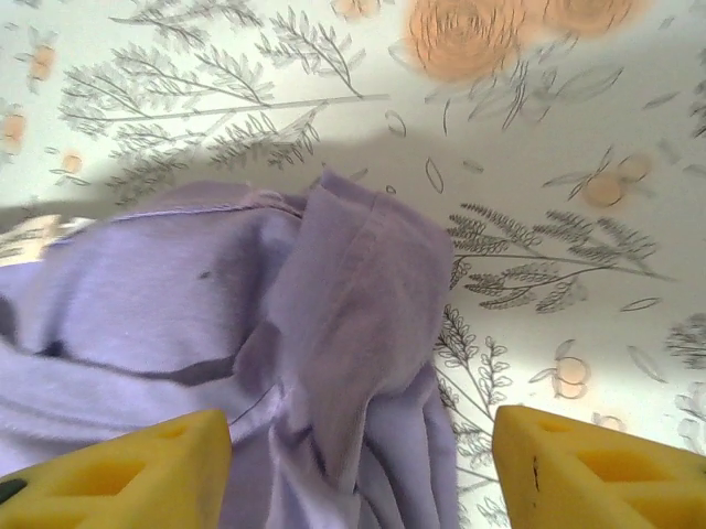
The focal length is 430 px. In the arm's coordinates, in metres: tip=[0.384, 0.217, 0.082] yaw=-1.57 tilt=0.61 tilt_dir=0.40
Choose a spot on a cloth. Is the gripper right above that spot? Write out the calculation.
Cloth: pixel (282, 311)
Where the gripper would land: (388, 401)
Gap right in the image: about -0.026 m
Gap up in the image: about 0.026 m
Image right, in the arm's axes = (cos(yaw), sin(yaw)) = (cos(-1.57), sin(-1.57)) = (0.001, -1.000)
Image up, in the arm's axes = (-sin(yaw), cos(yaw)) = (1.000, 0.001)
Move = gap right * image right + gap up * image up = -0.026 * (0.001, -1.000) + 0.026 * (1.000, 0.001) = (0.026, 0.026) m
Target = tip + move = (0.384, 0.217) + (0.026, 0.026) = (0.410, 0.243) m
Distance to move = sqrt(0.026^2 + 0.026^2) = 0.037 m
Lined up (within 0.02 m)? 0.037 >= 0.02, so no
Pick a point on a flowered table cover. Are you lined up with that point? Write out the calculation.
Flowered table cover: pixel (537, 123)
Where the gripper would land: (388, 401)
Gap right in the image: about 0.049 m
Gap up in the image: about 0.089 m
Image right, in the arm's axes = (cos(yaw), sin(yaw)) = (cos(-1.57), sin(-1.57)) = (0.001, -1.000)
Image up, in the arm's axes = (-sin(yaw), cos(yaw)) = (1.000, 0.001)
Move = gap right * image right + gap up * image up = 0.049 * (0.001, -1.000) + 0.089 * (1.000, 0.001) = (0.089, -0.049) m
Target = tip + move = (0.384, 0.217) + (0.089, -0.049) = (0.473, 0.168) m
Distance to move = sqrt(0.089^2 + (-0.049)^2) = 0.102 m
Lined up (within 0.02 m)? 0.102 >= 0.02, so no
